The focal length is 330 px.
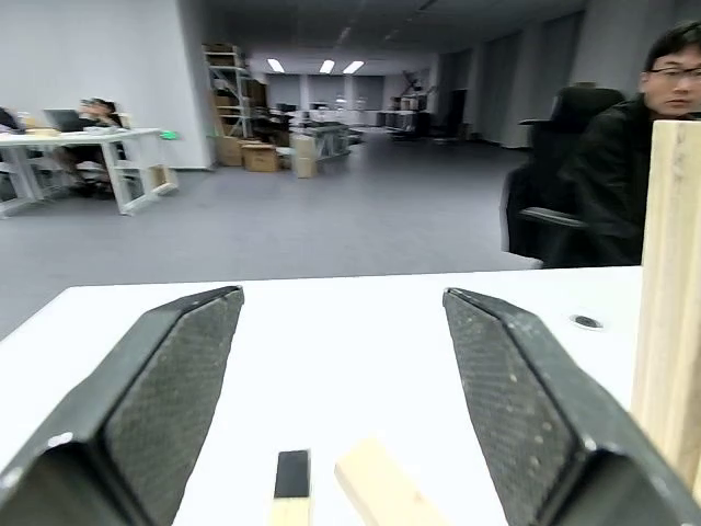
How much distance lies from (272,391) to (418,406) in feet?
0.446

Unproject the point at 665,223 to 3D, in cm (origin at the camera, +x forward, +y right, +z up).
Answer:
(16.8, 16.0, 2.9)

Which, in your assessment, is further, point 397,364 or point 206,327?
point 397,364

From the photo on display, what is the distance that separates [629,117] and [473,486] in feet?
4.278

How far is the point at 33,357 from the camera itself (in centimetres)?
34.8

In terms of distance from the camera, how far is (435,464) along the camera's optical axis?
0.249 meters

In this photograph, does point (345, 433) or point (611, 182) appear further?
point (611, 182)

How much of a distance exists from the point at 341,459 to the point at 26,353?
36.5cm

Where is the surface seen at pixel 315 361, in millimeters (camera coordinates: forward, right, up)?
(349, -36, -86)

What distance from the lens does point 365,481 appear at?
215mm

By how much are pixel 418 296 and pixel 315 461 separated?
0.276 m

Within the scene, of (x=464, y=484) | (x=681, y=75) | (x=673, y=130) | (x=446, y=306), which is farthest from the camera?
(x=681, y=75)

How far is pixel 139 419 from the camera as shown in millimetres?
54

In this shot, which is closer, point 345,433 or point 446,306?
point 446,306

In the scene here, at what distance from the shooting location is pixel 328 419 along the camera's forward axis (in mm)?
284

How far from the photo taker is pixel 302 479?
22.3 cm

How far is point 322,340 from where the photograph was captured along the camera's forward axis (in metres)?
0.382

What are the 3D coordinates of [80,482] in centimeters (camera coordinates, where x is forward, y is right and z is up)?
(4.6, -3.8, -2.8)

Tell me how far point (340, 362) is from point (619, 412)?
311mm

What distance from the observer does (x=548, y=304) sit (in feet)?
1.494

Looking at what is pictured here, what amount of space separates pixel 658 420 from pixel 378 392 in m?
0.196

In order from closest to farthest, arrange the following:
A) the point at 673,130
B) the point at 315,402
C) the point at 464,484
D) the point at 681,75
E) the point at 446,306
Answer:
the point at 446,306 → the point at 673,130 → the point at 464,484 → the point at 315,402 → the point at 681,75

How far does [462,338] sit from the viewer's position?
0.277 feet
